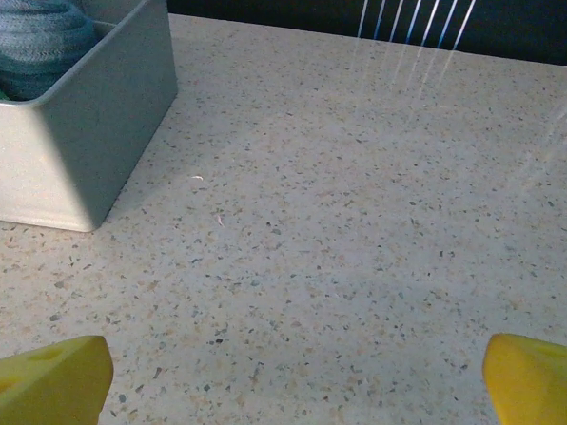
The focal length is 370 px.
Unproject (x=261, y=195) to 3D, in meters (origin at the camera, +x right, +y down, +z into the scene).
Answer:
(-0.014, -0.010, 0.229)

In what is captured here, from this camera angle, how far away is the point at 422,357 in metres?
0.168

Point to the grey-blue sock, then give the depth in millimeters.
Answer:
[29, 38], 159 millimeters

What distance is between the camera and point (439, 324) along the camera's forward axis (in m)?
0.180

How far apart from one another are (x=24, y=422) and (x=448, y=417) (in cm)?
15.1

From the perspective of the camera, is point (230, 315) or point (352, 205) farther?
point (352, 205)

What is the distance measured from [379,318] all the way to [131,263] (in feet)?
0.415

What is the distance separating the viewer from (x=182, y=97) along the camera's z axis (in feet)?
0.964

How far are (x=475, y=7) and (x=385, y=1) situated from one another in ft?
0.312

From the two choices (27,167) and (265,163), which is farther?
(265,163)

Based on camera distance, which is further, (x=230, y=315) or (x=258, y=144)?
(x=258, y=144)

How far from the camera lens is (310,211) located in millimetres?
223

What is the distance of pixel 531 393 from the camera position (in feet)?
0.246

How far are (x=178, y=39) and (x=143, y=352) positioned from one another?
12.02 inches

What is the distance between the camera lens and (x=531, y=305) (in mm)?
191

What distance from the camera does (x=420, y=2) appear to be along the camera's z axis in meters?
0.393

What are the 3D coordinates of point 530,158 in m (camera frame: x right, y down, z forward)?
(0.190, -0.042, 0.280)

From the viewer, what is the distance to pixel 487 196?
0.246m
